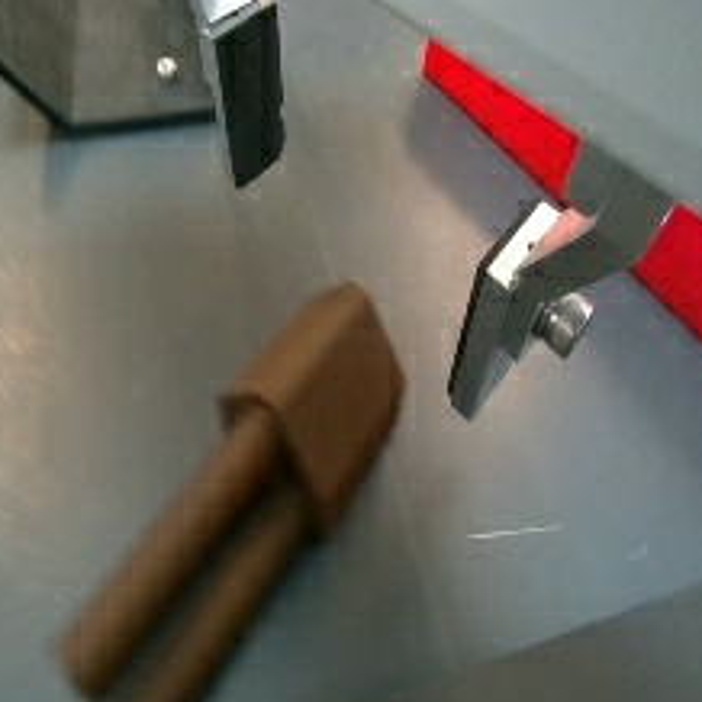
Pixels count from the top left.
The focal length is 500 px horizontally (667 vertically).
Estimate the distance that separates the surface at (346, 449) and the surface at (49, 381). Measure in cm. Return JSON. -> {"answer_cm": 10.4}
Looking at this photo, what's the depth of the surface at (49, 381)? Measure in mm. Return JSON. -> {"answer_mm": 164}
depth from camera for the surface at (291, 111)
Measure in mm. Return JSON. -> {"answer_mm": 256}
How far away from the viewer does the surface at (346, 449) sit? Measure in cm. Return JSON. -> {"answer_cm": 13.6}
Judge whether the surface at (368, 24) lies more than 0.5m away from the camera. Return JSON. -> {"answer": false}
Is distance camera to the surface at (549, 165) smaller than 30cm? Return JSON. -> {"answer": true}
